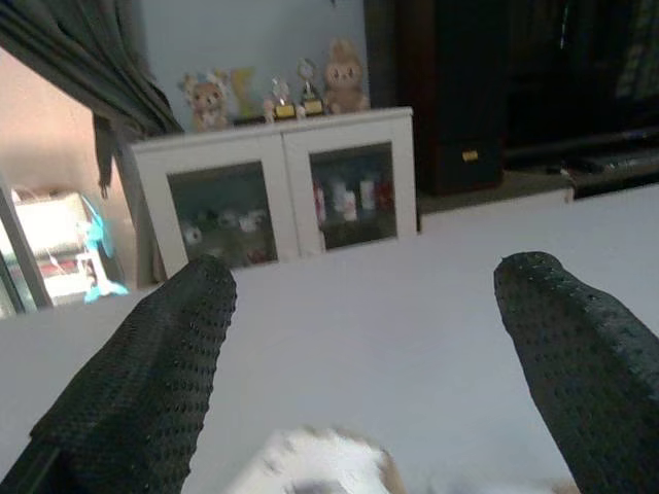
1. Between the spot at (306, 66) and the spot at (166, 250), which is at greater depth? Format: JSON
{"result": "spot at (306, 66)"}
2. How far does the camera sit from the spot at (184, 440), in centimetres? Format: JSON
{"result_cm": 7.0}
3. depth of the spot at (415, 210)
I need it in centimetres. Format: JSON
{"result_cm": 114.8}
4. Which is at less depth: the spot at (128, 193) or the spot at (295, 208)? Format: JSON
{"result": "spot at (295, 208)"}
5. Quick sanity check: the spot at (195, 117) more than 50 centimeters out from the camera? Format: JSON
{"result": true}
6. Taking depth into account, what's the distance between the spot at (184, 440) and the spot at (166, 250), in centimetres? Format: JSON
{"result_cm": 101.0}
